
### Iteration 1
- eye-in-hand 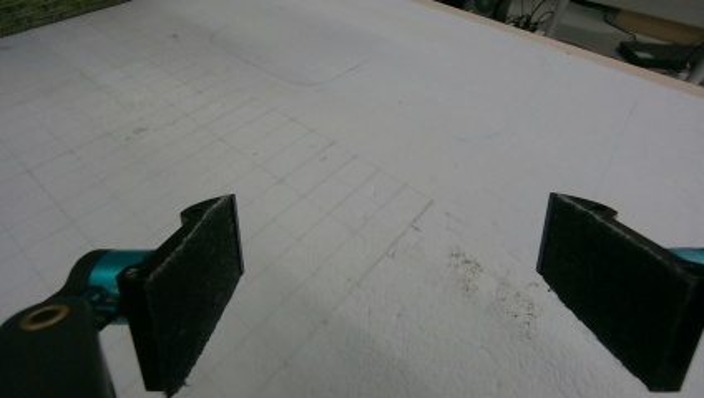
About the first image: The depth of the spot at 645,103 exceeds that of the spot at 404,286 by 121 millimeters.

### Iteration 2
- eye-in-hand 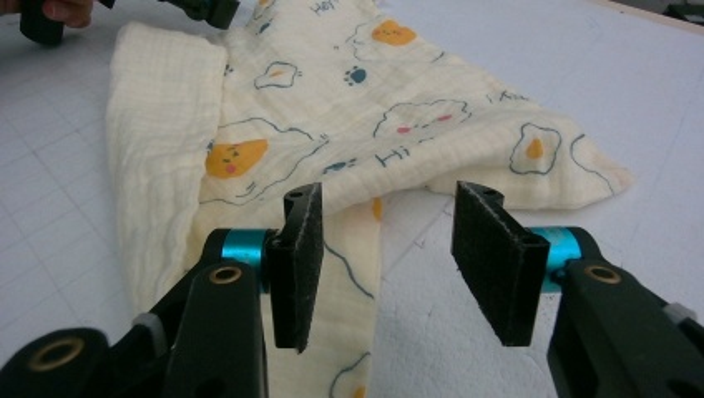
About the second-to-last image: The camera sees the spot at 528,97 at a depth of 294 millimeters.
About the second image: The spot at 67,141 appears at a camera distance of 209 millimeters.
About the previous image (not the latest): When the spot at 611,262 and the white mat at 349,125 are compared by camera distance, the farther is the white mat at 349,125.
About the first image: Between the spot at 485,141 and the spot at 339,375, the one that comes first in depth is the spot at 339,375.
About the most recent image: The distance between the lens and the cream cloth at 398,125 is 211 millimeters.
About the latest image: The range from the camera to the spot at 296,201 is 91 millimeters.
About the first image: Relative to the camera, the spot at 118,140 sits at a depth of 236 millimeters.
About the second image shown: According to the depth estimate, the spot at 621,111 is 225 millimeters from the camera.
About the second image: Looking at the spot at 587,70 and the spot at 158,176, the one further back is the spot at 587,70.
